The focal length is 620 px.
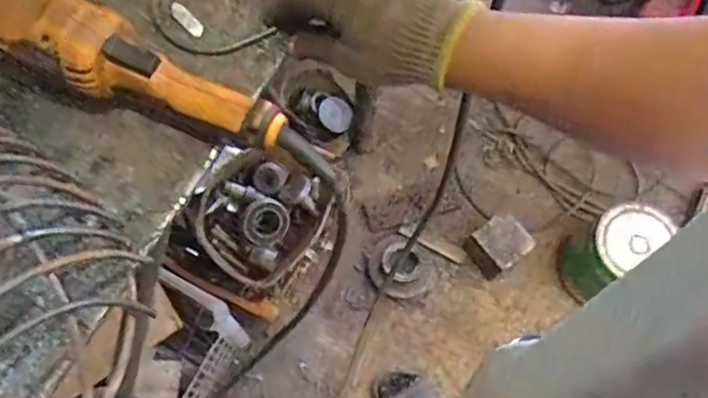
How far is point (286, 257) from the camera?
1.24 metres

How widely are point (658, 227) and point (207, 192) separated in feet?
2.81

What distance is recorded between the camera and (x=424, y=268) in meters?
1.33

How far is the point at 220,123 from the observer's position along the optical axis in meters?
0.42

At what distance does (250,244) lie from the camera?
1173 mm

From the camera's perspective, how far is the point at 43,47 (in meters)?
0.41

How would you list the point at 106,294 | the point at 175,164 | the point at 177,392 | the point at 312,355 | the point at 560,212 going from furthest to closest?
the point at 560,212, the point at 312,355, the point at 177,392, the point at 175,164, the point at 106,294

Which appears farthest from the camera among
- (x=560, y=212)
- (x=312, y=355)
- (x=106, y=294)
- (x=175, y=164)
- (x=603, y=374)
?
(x=560, y=212)

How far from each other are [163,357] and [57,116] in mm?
708

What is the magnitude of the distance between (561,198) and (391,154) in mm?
400

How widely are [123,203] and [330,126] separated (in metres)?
0.96

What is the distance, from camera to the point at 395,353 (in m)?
1.29

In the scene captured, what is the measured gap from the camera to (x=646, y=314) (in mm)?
244

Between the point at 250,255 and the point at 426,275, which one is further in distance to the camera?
the point at 426,275

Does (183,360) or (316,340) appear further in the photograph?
(316,340)

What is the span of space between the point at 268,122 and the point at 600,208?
1.16 meters

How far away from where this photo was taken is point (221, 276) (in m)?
1.17

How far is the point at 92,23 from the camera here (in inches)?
16.25

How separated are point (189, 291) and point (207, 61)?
2.233 feet

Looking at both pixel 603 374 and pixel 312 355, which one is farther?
pixel 312 355

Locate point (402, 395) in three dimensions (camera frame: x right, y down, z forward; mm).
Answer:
(95, 388, 1215)

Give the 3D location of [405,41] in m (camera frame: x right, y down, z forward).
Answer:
(0.036, -0.109, 0.427)

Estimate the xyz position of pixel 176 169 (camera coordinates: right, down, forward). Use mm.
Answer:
(-127, -21, 440)
